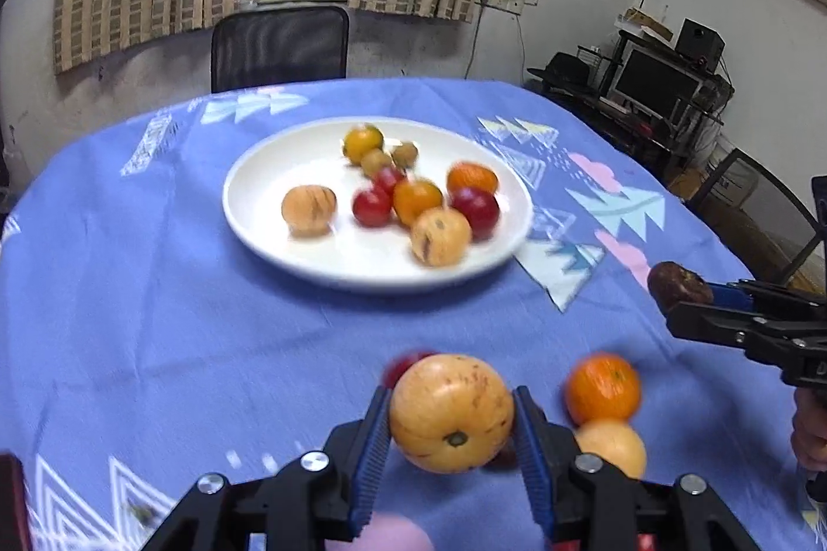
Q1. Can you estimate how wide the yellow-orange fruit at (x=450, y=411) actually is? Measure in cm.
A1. About 3.9 cm

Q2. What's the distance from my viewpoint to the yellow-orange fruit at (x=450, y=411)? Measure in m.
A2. About 0.099 m

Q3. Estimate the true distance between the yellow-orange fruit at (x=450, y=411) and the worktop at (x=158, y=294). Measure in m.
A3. About 0.223 m

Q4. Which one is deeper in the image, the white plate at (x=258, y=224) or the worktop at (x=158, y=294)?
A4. The white plate

